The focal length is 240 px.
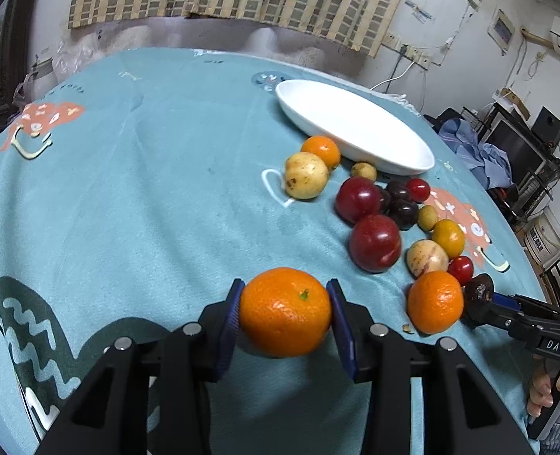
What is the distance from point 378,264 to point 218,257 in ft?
0.349

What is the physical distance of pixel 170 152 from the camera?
190 millimetres

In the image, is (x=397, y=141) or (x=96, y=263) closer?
(x=96, y=263)

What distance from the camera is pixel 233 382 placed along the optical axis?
0.097 metres

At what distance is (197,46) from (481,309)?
1.226m

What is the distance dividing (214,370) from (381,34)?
45.91 inches

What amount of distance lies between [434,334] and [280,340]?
0.131m

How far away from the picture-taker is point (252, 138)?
23.9 centimetres

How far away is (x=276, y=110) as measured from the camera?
0.993 ft

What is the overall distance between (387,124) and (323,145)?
0.825 feet

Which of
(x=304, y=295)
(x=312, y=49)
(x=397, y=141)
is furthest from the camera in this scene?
(x=312, y=49)

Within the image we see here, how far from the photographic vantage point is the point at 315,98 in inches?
14.12

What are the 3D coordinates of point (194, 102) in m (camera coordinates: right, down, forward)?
(-0.110, -0.159, 0.262)

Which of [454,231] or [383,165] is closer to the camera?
[454,231]

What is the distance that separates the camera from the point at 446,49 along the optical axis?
79.7 cm

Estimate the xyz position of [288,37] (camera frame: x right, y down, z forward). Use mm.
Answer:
(35, -850, 823)

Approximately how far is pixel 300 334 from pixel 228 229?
0.090m

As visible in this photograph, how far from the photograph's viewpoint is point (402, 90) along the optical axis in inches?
40.55

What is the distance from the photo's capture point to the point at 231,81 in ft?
1.129

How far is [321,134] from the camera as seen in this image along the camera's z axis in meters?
0.239

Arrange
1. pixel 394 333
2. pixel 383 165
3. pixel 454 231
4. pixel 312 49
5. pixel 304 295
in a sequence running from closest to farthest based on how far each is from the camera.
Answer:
1. pixel 394 333
2. pixel 304 295
3. pixel 454 231
4. pixel 383 165
5. pixel 312 49

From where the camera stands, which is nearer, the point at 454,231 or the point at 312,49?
the point at 454,231

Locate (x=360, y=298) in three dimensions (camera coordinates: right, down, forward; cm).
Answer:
(5.4, 4.8, 15.0)
